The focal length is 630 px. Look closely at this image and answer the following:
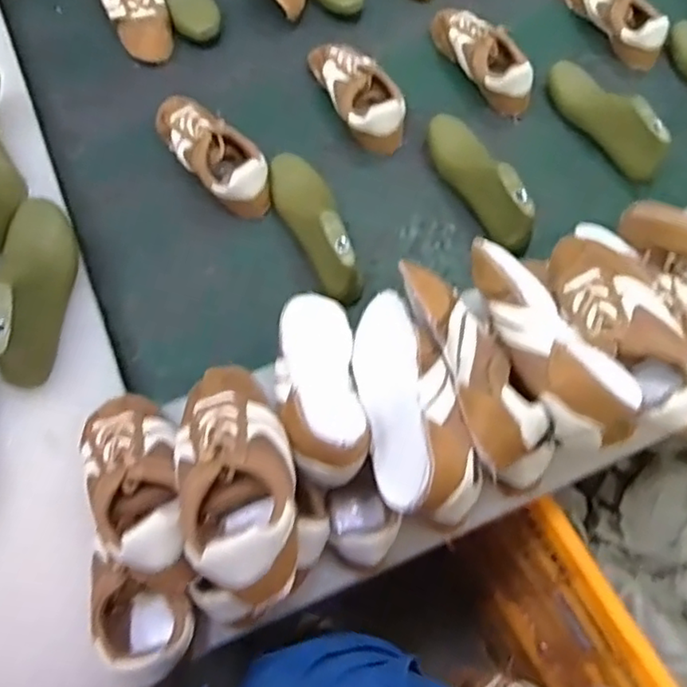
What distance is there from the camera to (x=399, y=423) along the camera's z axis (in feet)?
1.808

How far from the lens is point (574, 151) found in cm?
91.3

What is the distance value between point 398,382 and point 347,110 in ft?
1.565

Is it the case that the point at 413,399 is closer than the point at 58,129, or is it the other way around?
the point at 413,399

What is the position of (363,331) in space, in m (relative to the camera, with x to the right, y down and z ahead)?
(0.021, -0.013, 0.638)

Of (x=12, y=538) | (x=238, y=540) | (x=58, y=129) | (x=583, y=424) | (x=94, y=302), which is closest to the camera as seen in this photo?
(x=238, y=540)

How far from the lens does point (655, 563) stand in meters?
0.790

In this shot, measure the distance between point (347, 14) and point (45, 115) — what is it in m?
0.490

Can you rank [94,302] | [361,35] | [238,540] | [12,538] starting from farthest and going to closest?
1. [361,35]
2. [94,302]
3. [12,538]
4. [238,540]

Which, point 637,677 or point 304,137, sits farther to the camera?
point 304,137

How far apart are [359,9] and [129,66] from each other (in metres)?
0.372

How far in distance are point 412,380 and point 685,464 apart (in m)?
0.496

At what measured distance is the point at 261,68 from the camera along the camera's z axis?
3.138 feet

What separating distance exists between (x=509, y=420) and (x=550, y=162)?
504 millimetres

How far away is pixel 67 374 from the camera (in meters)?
0.670

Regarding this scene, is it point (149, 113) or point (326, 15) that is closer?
point (149, 113)

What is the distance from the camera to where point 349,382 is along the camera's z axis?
1.939ft

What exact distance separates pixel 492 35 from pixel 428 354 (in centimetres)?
58.5

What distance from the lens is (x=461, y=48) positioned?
3.102 ft

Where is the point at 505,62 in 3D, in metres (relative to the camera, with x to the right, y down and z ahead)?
(0.235, -0.408, 0.913)

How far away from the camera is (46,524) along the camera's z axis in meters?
0.608

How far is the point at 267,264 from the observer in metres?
0.805

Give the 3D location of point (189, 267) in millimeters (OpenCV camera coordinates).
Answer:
(-194, -96, 793)
